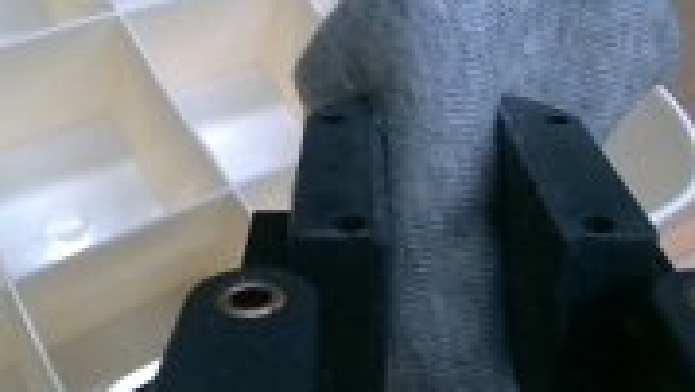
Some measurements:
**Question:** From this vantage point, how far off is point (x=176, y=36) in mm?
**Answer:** From the lens, point (x=176, y=36) is about 256 mm away.

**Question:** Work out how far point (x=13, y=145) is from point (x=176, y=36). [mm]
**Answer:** Measured in 3D, the distance from point (x=13, y=145) to point (x=176, y=36) is 59 mm.

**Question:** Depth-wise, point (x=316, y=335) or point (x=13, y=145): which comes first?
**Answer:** Between point (x=316, y=335) and point (x=13, y=145), the one that comes first in depth is point (x=316, y=335).

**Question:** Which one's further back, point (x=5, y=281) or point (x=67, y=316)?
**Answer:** Seen from the camera, of point (x=5, y=281) and point (x=67, y=316) the further one is point (x=67, y=316).

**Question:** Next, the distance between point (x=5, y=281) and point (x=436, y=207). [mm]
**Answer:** The distance from point (x=5, y=281) to point (x=436, y=207) is 124 mm.

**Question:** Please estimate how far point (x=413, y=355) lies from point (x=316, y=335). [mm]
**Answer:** The distance from point (x=413, y=355) to point (x=316, y=335) is 30 mm.

